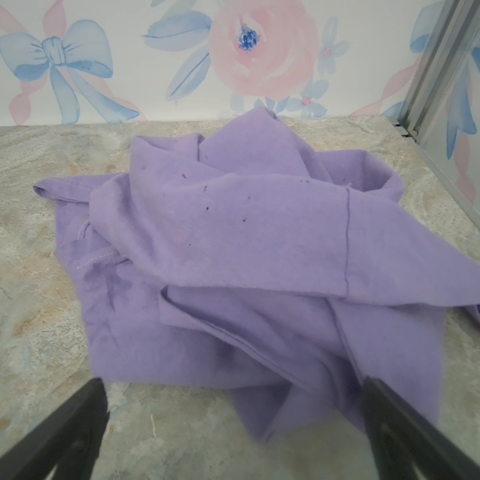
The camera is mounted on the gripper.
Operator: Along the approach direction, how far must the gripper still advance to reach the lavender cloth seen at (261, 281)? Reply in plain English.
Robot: Counting only the direction the gripper points, the lavender cloth seen at (261, 281) is ahead of the jaw tips by 50 millimetres.
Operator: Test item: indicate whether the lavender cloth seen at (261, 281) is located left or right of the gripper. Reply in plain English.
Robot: With respect to the fingers, the lavender cloth seen at (261, 281) is located on the right.
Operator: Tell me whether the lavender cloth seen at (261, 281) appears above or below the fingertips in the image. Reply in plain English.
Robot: The lavender cloth seen at (261, 281) appears above the fingertips in the image.
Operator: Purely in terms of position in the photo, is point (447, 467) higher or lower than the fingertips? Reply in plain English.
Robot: In the photo, point (447, 467) appears lower than the fingertips.
